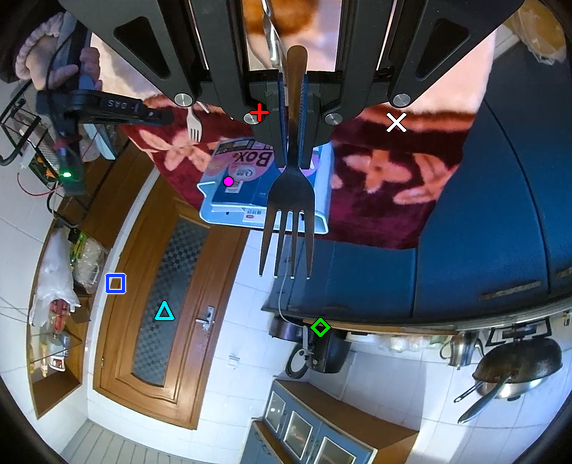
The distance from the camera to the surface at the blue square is 1.14 m.
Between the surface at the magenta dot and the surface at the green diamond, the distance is 1.11 m.
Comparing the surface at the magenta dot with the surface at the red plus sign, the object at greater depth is the surface at the magenta dot.
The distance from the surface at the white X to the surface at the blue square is 1.73 m.
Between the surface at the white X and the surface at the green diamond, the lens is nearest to the surface at the white X.
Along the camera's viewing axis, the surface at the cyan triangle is 1.24 m out.
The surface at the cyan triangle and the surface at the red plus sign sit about 1.59 m from each other.
